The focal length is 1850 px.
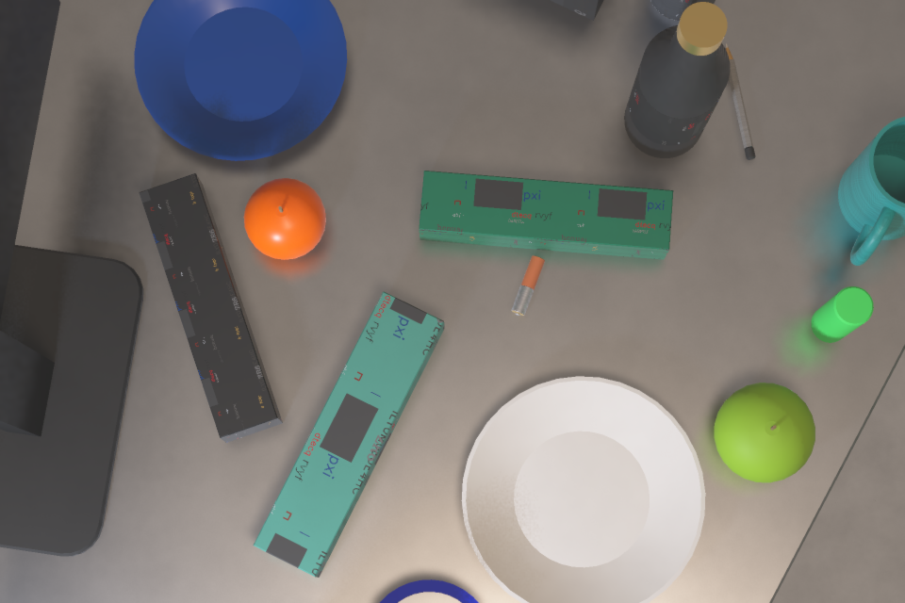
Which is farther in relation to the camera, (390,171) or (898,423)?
(898,423)

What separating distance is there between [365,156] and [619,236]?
20.3cm

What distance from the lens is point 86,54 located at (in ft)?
4.598

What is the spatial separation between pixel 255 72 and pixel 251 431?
0.273 m

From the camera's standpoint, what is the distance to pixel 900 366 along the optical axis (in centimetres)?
217.9

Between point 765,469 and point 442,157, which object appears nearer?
point 765,469

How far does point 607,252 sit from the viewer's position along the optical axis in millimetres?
1361

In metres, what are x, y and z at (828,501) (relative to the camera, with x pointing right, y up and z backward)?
(0.437, -0.233, -2.154)

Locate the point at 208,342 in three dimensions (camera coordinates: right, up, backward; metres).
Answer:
(-0.175, -0.029, -1.326)

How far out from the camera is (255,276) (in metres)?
1.373

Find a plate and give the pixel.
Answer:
(584,495)

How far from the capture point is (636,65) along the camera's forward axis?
1.398 meters

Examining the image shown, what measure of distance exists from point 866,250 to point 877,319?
0.301ft

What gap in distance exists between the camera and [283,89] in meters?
1.392

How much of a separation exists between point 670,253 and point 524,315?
119 mm

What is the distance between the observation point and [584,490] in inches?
52.85

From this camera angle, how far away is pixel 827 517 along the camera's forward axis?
7.058 ft

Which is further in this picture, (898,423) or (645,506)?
(898,423)
